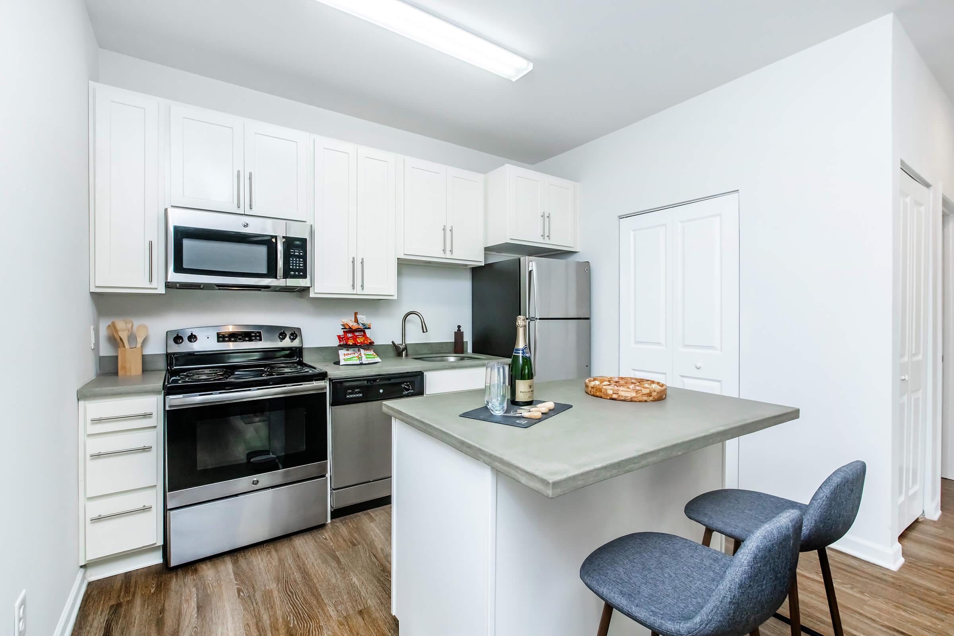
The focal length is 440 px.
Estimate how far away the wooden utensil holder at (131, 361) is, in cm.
243.0
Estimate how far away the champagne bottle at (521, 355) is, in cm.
154.2
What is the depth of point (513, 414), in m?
1.397
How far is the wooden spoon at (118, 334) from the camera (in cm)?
243.0
